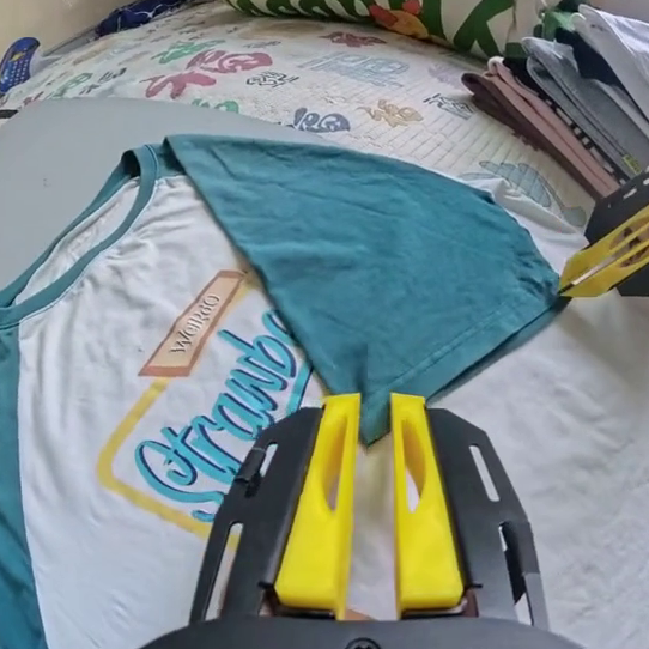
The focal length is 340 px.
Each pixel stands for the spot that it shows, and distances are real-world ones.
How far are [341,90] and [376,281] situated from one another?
0.627 m

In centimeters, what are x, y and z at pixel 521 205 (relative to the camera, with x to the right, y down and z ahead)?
(34.0, -22.8, 52.8)

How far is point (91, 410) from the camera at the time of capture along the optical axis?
0.346 metres

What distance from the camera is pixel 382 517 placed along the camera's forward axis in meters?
0.287

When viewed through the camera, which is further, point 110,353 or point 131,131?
point 131,131

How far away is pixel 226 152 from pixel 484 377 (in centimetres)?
54.1

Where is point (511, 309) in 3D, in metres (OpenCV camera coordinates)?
(0.242, -0.027, 0.401)

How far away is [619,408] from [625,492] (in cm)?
11.6

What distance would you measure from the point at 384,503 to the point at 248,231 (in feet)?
1.248

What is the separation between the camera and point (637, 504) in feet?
0.879

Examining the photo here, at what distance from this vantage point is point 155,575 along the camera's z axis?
26.0cm

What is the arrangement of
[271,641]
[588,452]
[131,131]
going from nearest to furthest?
[271,641]
[588,452]
[131,131]

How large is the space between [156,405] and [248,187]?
343 millimetres

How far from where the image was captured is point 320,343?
1.235 feet

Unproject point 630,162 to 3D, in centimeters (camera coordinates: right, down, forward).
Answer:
(63.7, -40.2, 50.8)

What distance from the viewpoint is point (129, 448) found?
32.5cm

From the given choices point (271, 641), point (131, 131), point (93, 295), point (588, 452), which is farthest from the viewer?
point (131, 131)

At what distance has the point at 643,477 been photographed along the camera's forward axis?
28.5cm

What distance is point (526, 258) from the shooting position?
0.444m

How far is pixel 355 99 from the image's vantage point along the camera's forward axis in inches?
28.15

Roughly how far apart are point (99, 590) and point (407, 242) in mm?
568

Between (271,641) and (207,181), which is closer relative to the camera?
(271,641)

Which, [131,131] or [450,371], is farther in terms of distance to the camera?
[131,131]
